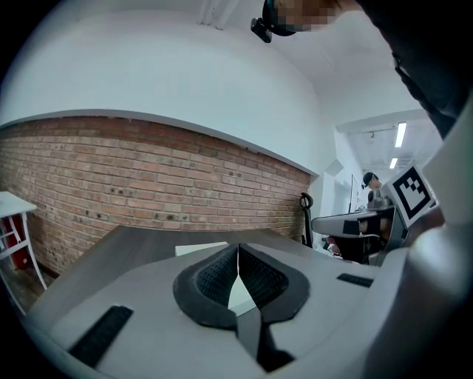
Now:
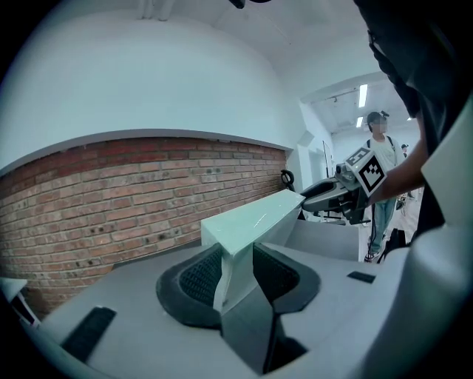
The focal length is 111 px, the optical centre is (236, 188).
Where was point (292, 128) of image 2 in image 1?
[322, 154]
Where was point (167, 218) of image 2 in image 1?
[181, 203]
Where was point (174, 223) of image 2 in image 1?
[185, 209]
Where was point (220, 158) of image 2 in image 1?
[244, 165]
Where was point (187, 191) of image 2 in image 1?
[206, 185]
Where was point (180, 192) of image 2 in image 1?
[200, 184]
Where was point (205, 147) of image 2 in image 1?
[234, 152]
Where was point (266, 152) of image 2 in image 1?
[291, 172]
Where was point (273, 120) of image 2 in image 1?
[304, 142]
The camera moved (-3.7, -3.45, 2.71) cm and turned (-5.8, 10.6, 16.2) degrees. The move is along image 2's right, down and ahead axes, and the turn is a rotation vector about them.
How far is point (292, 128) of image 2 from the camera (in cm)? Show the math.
Same point in image 1: (322, 154)
Lens distortion: too large to triangulate
Depth by eye ≈ 127.3 cm
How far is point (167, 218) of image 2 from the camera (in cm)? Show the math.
Same point in image 1: (181, 203)
Lens distortion: too large to triangulate
Depth by eye ≈ 59.5 cm
